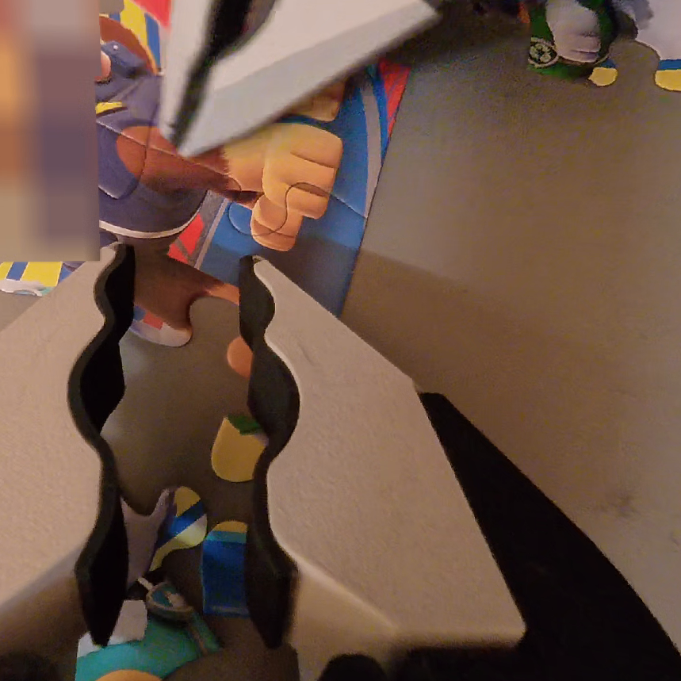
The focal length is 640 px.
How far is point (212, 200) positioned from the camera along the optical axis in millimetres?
155

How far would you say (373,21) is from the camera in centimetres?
12.0

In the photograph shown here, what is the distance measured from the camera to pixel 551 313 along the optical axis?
178 mm

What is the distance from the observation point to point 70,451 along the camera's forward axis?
78 millimetres

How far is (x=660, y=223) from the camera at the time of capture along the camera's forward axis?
0.632 ft

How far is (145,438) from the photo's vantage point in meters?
0.140

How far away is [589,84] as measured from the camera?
0.194m

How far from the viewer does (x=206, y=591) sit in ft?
0.454
